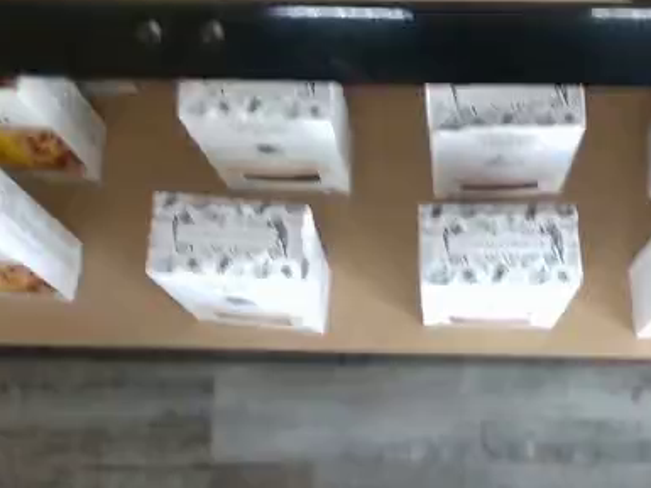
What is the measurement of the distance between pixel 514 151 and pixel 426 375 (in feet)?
0.860

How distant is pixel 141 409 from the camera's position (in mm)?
1020

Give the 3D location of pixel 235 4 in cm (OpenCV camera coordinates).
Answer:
(-2.8, -7.5, 32.8)

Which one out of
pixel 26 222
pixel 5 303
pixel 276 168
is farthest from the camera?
pixel 5 303

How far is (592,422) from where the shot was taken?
0.970 m

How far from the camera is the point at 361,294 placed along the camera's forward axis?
961 mm

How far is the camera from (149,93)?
1.042 meters

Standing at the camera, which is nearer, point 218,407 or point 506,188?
point 506,188

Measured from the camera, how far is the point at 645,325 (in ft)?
2.859

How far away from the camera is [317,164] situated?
91.2 centimetres

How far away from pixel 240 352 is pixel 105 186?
0.208m

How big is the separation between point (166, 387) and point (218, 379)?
0.172 ft

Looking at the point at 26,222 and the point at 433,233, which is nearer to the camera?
the point at 433,233

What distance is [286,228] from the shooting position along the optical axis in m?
0.785

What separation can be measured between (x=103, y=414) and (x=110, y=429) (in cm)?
1.7

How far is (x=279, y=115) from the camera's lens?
820 mm

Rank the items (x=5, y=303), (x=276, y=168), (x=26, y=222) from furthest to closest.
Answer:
(x=5, y=303) > (x=276, y=168) > (x=26, y=222)

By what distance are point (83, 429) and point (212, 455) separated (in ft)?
0.427

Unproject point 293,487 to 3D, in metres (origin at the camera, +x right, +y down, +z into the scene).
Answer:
(-0.032, 0.236, 0.983)

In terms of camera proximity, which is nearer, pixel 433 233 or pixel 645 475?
pixel 433 233

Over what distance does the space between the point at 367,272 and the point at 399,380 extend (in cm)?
11.9

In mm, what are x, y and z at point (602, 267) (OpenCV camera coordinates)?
(260, 22, 942)

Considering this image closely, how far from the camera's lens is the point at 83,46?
1.188 ft
